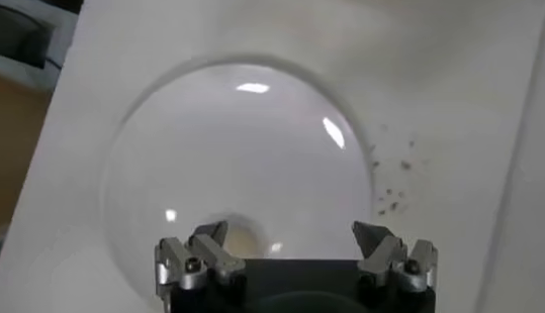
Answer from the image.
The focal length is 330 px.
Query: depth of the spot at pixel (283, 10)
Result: 41.4cm
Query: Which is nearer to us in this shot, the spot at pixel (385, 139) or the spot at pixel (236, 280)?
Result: the spot at pixel (236, 280)
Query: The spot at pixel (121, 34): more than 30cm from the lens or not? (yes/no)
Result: yes
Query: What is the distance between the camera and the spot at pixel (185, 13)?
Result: 40.0cm
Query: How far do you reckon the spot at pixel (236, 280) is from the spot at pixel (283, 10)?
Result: 36.0cm
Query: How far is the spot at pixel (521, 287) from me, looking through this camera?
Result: 39.9cm
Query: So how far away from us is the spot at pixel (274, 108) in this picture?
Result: 40.0cm
